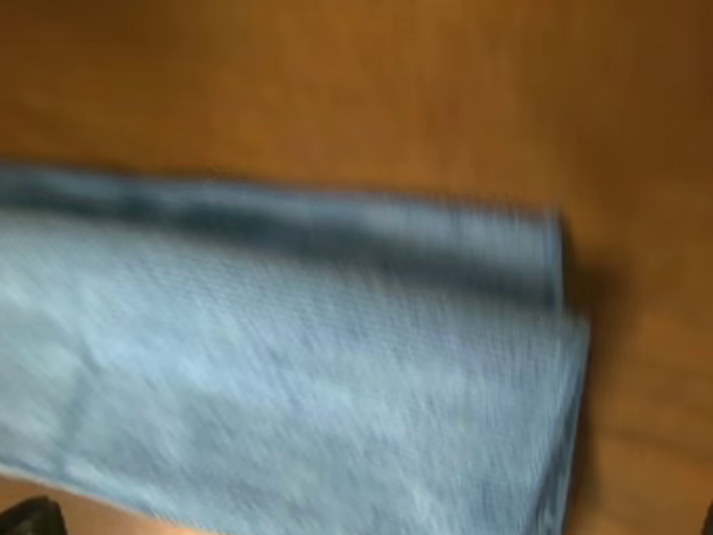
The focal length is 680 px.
Estimate the real-world distance between the point at (236, 517) and the point at (558, 441). Reply in plain English.
=> Straight-line distance, the point at (236, 517) to the point at (558, 441): 4.0 inches.
How far off is the point at (518, 36) from whoever took this picture? Reply in plain English.
=> The point at (518, 36) sits 8.0 inches from the camera.
What's the length of the vector from the point at (518, 36) to the point at (146, 456)? Reply in plain English.
=> Measured in 3D, the distance from the point at (518, 36) to the point at (146, 456) is 6.8 inches.
how much deeper in the frame is the point at (236, 517) than the point at (476, 323)
Reply in plain English.
=> The additional distance from the camera to the point at (236, 517), beyond the point at (476, 323), is 1.2 inches.
Is the point at (558, 441) more than 10 inches from where the picture was taken? Write 1 for yes and 0 for no.
=> 0
Using depth, how far is the point at (449, 533) from the point at (476, 323)? Reply in plain English.
=> The Euclidean distance from the point at (449, 533) to the point at (476, 323) measures 2.3 inches.
